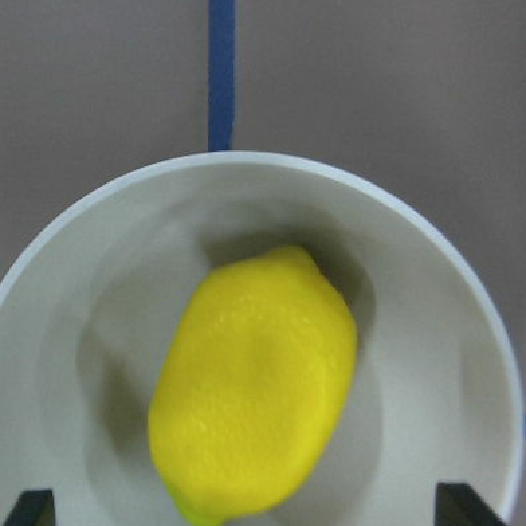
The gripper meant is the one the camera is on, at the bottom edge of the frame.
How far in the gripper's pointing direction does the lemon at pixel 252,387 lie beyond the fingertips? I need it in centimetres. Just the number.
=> 2.3
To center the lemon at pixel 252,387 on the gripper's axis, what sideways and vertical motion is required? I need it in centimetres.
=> right by 0.5, up by 2.3
